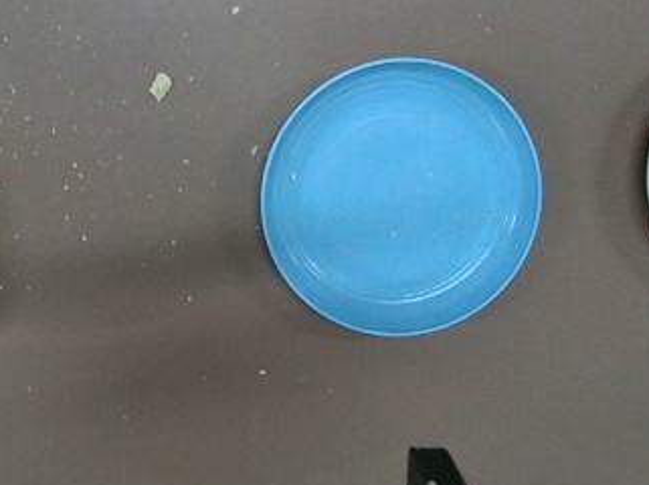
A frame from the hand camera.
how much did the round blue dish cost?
i can't tell what it cost just from a photo.
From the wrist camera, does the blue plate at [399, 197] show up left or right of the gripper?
Going by the photo, right.
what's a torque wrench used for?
it's used to tighten bolts or nuts to a specific torque.
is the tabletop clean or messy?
it's a bit messy, with small crumbs scattered over it, mostly on the left.
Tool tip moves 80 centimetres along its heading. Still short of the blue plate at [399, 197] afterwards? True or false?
False
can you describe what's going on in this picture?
it's a view looking down at a brownish-grey surface with a round, shiny blue plate on it. pale crumbs are scattered around, including one bigger piece toward the upper left. a dark tip pokes in at the bottom edge, and part of something else is just visible at the right edge.
